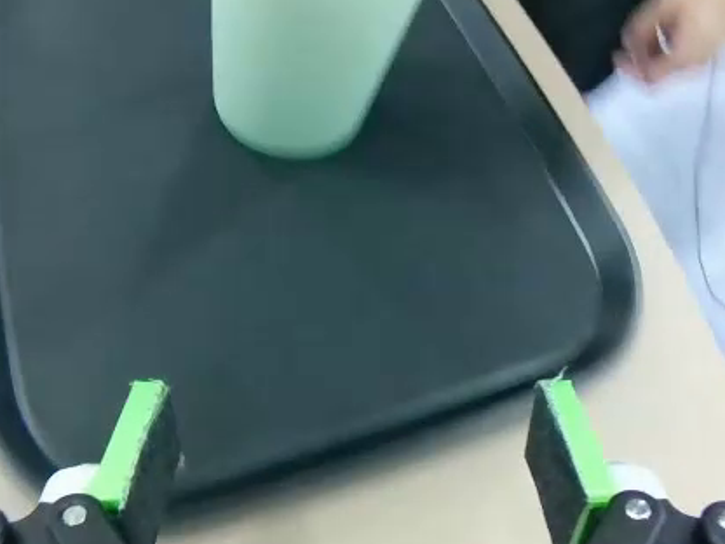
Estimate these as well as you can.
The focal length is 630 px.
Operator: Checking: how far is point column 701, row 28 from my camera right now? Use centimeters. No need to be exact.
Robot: 36 centimeters.
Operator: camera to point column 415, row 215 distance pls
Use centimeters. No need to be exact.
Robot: 26 centimeters.
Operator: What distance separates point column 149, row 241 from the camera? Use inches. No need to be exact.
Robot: 9 inches.
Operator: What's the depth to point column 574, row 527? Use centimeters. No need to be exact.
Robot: 10 centimeters.
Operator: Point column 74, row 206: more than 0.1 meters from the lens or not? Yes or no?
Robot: Yes.
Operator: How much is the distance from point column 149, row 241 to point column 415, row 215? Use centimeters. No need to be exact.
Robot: 11 centimeters.
